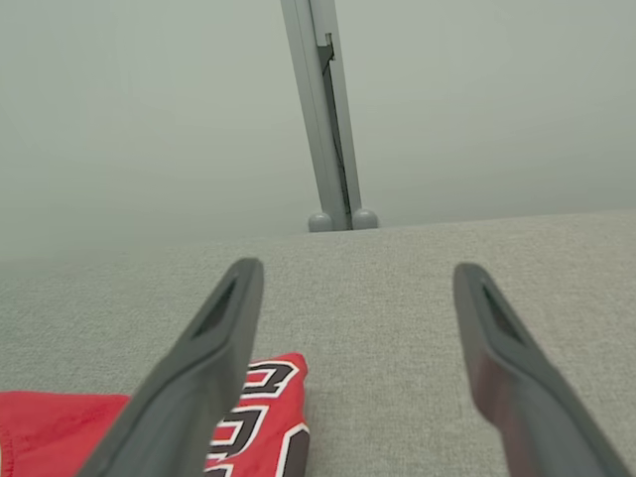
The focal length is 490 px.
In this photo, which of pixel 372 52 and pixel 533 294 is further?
pixel 372 52

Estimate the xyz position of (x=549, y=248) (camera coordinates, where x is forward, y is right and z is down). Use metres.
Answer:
(0.371, 0.184, 0.007)

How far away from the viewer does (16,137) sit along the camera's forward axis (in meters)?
0.80

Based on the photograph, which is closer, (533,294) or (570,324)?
(570,324)

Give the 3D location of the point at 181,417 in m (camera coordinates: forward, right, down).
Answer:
(0.071, -0.020, 0.026)

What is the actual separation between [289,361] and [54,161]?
0.71 meters

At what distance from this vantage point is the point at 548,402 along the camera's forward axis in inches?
2.71

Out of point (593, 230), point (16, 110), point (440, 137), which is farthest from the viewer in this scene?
point (16, 110)

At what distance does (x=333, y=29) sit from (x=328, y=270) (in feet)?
1.24

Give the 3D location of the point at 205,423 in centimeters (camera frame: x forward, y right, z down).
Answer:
(7.6, -1.7, 2.9)

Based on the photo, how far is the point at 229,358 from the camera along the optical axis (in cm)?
8.4

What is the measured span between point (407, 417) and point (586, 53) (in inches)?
21.42

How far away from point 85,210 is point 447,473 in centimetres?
78.9

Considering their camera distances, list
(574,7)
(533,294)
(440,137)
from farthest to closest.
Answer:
(440,137)
(574,7)
(533,294)

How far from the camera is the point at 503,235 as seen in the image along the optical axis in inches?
15.94

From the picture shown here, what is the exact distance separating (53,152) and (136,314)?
53.9 cm

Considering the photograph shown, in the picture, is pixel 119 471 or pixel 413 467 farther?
pixel 413 467

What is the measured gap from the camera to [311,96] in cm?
67.9

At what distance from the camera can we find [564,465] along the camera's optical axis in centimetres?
6.0

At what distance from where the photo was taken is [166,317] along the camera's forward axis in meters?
0.37

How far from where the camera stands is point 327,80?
26.68 inches

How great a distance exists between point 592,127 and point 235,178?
516mm

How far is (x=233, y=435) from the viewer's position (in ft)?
0.73
